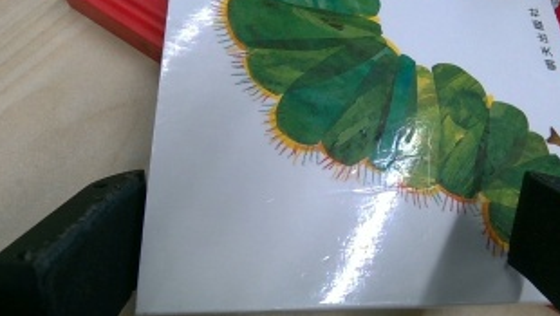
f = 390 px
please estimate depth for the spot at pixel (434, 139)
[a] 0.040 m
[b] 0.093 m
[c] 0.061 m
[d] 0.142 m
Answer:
[b]
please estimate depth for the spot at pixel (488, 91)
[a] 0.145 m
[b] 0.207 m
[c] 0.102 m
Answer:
[c]
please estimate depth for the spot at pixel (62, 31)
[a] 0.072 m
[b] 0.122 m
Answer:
[b]
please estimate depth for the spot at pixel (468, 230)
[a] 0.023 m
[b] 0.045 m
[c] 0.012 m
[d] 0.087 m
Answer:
[d]
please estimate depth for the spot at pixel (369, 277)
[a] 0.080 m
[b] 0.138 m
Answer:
[a]
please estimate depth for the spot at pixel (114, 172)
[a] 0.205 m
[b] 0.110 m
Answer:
[b]
